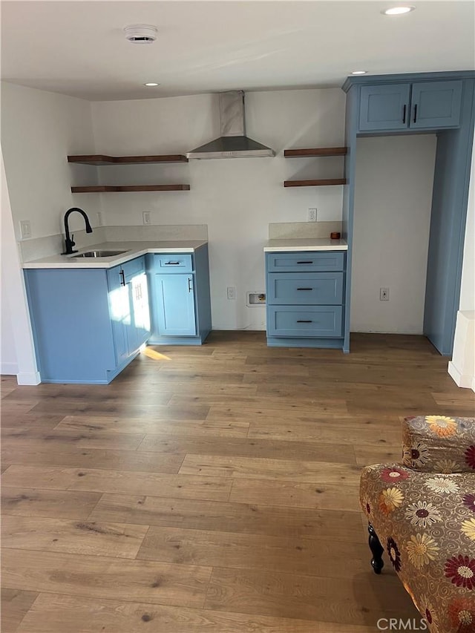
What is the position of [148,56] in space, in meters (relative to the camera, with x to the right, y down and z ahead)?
(-0.51, -1.50, 2.70)

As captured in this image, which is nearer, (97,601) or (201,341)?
(97,601)

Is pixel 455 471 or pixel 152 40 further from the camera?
pixel 152 40

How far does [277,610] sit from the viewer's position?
167 cm

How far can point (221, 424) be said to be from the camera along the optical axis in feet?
9.70

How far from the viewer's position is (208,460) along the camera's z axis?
258 cm

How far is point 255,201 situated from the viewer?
442cm

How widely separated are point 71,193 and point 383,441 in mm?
3235

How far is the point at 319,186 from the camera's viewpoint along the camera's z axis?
4.30 meters

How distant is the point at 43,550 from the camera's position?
6.51 feet

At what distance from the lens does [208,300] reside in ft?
15.3

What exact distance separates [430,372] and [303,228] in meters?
1.72

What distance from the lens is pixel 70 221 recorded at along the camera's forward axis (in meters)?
4.07

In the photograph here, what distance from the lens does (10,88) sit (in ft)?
10.7

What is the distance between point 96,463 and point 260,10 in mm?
2365

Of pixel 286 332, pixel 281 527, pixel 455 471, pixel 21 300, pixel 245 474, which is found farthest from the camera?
pixel 286 332

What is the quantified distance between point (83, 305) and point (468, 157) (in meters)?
3.09

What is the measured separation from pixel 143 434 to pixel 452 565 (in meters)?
1.97

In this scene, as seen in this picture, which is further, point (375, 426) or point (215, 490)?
point (375, 426)

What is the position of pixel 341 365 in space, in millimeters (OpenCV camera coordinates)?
(845, 400, 3824)

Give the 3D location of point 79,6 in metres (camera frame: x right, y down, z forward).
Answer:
(-0.63, -1.24, 1.87)

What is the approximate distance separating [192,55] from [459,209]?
7.46ft

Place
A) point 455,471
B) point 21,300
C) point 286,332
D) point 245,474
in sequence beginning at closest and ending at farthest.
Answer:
point 455,471 < point 245,474 < point 21,300 < point 286,332
